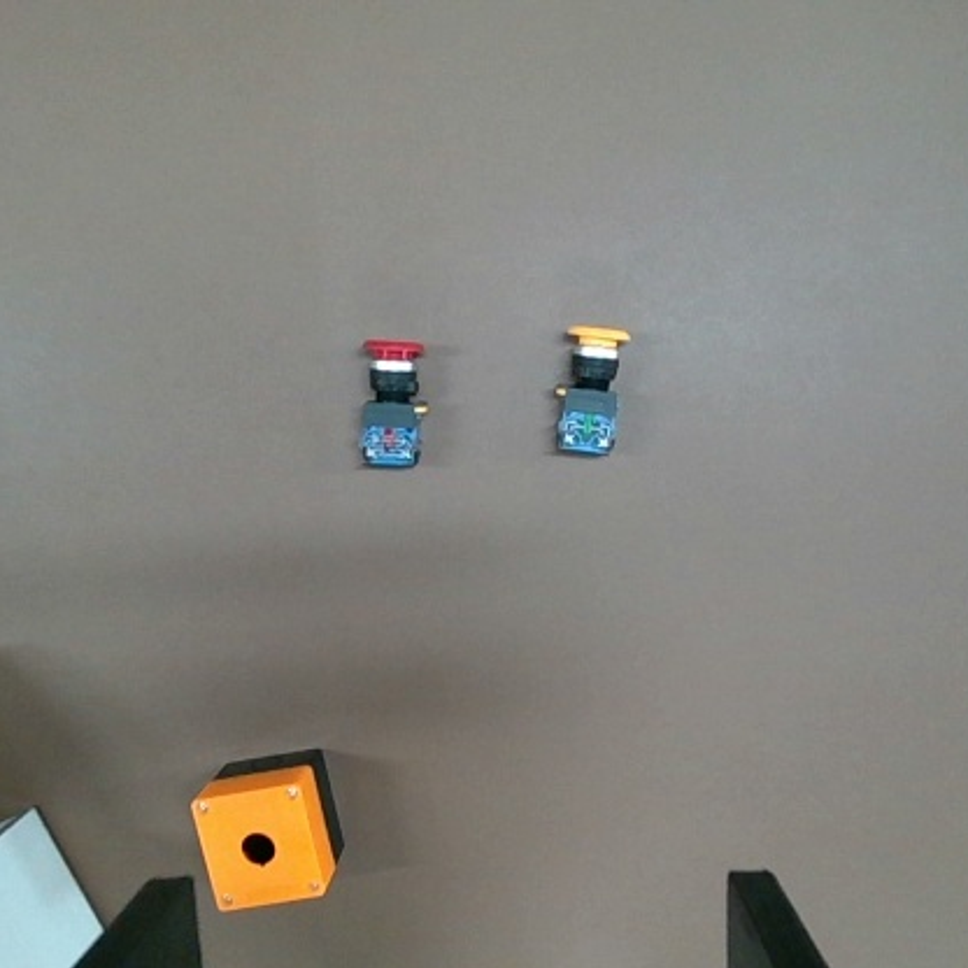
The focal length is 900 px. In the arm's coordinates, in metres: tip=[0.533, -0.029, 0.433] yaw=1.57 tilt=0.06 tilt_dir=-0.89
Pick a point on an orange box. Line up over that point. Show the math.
Orange box: at (266, 815)
Where the gripper would land: (528, 551)
Error right in the picture: about -0.166 m
Error up in the picture: about -0.158 m
Picture right, in the arm's axes = (cos(yaw), sin(yaw)) = (cos(1.57), sin(1.57)) = (0.001, 1.000)
Picture up, in the arm's axes = (-sin(yaw), cos(yaw)) = (-1.000, 0.001)
Move = error right * picture right + error up * picture up = -0.166 * (0.001, 1.000) + (-0.158) * (-1.000, 0.001) = (0.158, -0.166) m
New position = tip + move = (0.533, -0.029) + (0.158, -0.166) = (0.691, -0.195) m
Length of the move = sqrt(0.158^2 + (-0.166)^2) = 0.229 m
Already lined up (within 0.02 m)? 0.229 >= 0.02, so no
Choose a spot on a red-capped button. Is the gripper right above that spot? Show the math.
Red-capped button: at (385, 347)
Where the gripper would land: (528, 551)
Error right in the picture: about -0.086 m
Error up in the picture: about 0.131 m
Picture right, in the arm's axes = (cos(yaw), sin(yaw)) = (cos(1.57), sin(1.57)) = (0.001, 1.000)
Picture up, in the arm's axes = (-sin(yaw), cos(yaw)) = (-1.000, 0.001)
Move = error right * picture right + error up * picture up = -0.086 * (0.001, 1.000) + 0.131 * (-1.000, 0.001) = (-0.131, -0.086) m
New position = tip + move = (0.533, -0.029) + (-0.131, -0.086) = (0.402, -0.115) m
Length of the move = sqrt((-0.131)^2 + (-0.086)^2) = 0.157 m
Lined up (within 0.02 m)? 0.157 >= 0.02, so no
